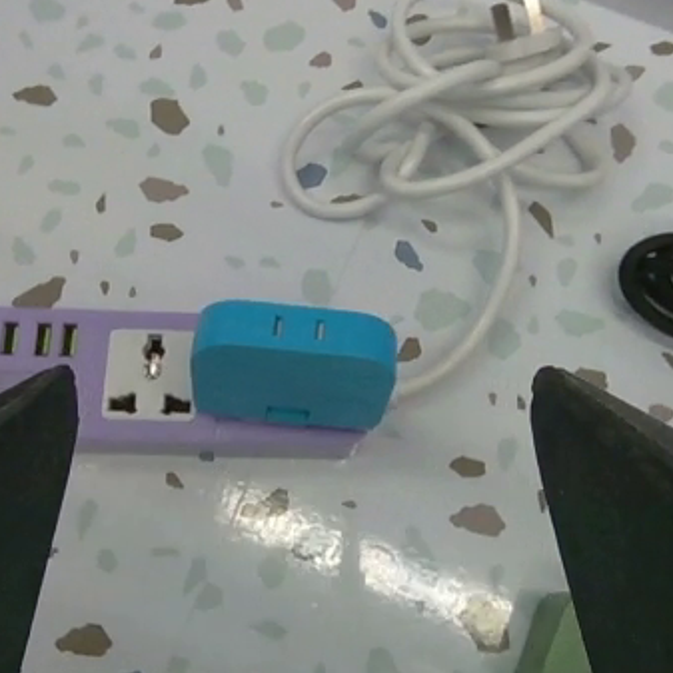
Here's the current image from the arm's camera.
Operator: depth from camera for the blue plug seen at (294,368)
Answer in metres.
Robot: About 0.242 metres
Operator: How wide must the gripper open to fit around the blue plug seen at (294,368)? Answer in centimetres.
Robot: About 6.3 centimetres
